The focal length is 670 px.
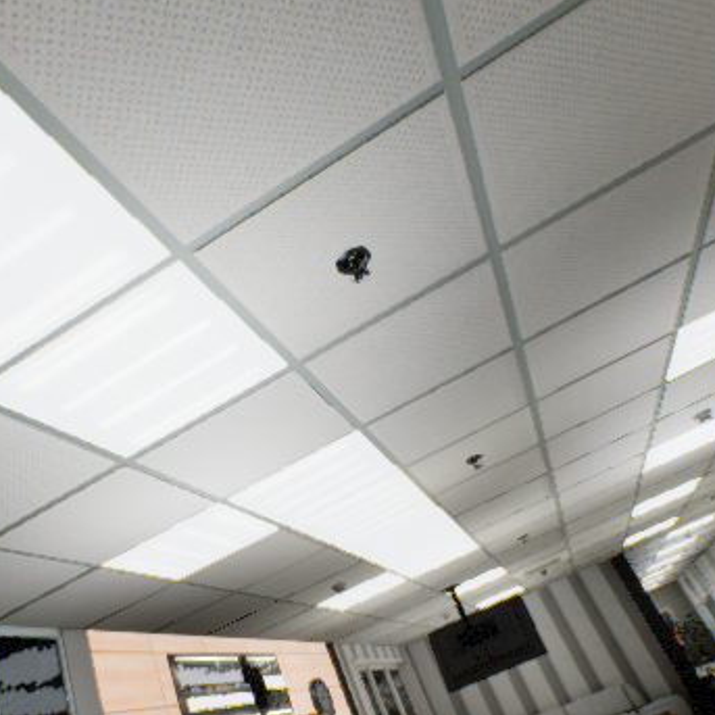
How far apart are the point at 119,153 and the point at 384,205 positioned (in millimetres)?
988

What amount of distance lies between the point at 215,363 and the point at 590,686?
1351cm

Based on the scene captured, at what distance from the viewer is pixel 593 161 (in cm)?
280

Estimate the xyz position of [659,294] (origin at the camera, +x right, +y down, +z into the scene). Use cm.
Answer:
(170, -33, 411)

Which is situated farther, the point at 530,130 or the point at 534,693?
the point at 534,693

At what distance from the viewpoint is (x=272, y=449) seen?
375 cm

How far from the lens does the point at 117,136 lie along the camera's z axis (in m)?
1.80

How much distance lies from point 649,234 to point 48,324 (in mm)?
2785

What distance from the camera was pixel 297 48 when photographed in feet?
6.04

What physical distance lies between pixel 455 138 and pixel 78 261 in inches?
51.7

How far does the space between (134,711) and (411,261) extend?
465 cm

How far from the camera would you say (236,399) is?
3.18 meters

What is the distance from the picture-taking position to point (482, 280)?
3184mm

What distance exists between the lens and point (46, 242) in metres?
1.97

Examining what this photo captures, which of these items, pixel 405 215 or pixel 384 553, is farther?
pixel 384 553

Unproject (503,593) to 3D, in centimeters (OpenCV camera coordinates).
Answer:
(274, 456, 1287)

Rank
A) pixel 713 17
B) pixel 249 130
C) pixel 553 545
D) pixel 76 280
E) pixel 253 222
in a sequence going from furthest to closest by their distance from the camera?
pixel 553 545, pixel 713 17, pixel 253 222, pixel 76 280, pixel 249 130

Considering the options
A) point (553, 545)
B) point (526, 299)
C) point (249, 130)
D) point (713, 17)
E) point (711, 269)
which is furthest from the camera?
point (553, 545)

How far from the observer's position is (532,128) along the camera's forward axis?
2495 millimetres

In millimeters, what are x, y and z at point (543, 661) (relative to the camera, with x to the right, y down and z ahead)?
(3773, 6338, 13840)

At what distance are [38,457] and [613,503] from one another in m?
8.03

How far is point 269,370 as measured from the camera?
3.06 metres

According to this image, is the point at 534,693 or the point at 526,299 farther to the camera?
the point at 534,693
